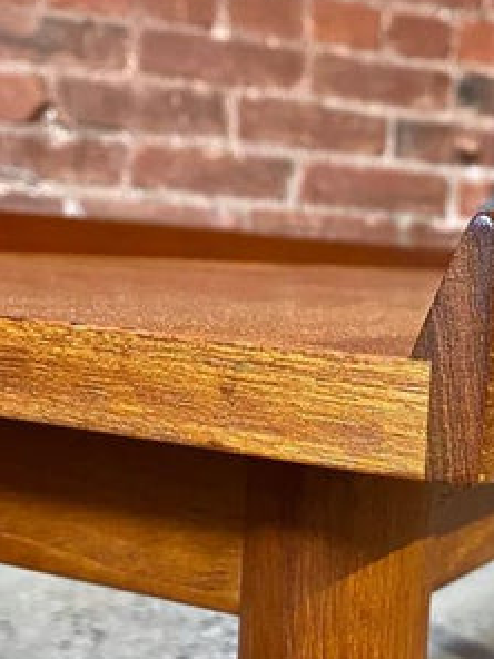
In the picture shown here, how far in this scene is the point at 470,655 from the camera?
1.62m

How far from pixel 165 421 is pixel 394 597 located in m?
0.11

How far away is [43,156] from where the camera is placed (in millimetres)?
1955

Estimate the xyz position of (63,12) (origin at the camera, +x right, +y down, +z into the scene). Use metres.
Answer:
(-0.25, -0.44, 1.94)

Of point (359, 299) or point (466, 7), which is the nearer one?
point (359, 299)

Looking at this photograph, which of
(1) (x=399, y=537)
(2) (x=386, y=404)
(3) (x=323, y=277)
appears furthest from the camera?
(3) (x=323, y=277)

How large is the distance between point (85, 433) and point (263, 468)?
86 mm

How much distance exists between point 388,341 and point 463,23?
1764 millimetres

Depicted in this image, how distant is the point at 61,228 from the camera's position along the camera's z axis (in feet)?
5.00

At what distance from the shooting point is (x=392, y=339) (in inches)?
18.4

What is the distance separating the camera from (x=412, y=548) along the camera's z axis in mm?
459

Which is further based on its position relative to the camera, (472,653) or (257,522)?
(472,653)

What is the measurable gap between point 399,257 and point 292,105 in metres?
0.40

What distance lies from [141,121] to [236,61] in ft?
0.56

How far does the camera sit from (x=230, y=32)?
201 cm

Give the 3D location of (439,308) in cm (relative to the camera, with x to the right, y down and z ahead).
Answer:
(6, -1, 38)

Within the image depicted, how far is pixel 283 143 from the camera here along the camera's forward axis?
6.74 ft

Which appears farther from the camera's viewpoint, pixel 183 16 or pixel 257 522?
pixel 183 16

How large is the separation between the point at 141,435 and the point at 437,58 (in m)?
1.80

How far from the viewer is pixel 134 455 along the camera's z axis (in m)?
0.49

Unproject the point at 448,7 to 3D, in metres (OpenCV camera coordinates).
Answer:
(0.32, -0.50, 2.11)

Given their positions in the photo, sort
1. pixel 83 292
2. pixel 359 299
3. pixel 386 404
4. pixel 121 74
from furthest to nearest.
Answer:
pixel 121 74
pixel 359 299
pixel 83 292
pixel 386 404

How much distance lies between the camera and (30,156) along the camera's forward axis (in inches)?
76.8
